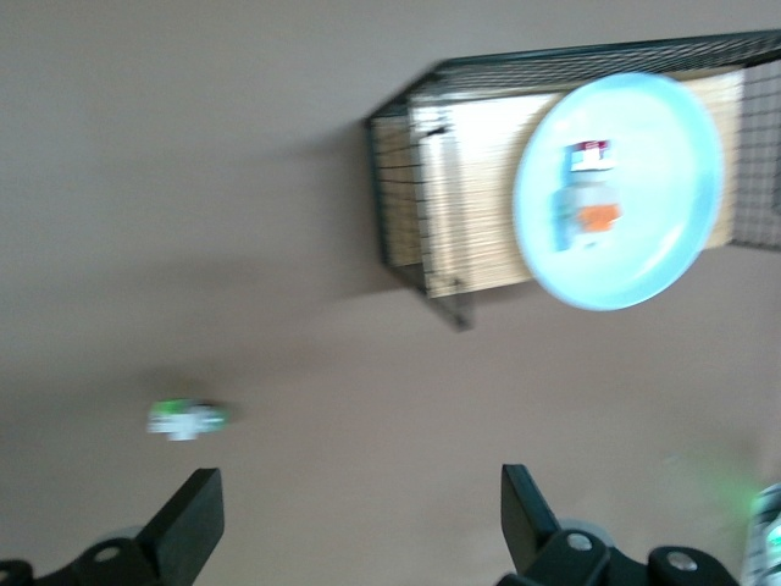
Per the wrist feed, pointing the jaws at the bottle at (590, 197) needs a move up.
In the gripper frame, the vertical correction needed to align with the plate at (659, 238) is 3.6 in up.
To be in line with the bottle at (590, 197), the fingertips should slide 6.2 in to the right.
The plate at (659, 238) lies ahead of the gripper tips, along the gripper axis, by 9.8 in.
The gripper's remaining advance to be level with the bottle at (590, 197) is 8.0 in.
The left/right gap between the gripper fingers and the plate at (659, 238) measures 9.4 in to the right.
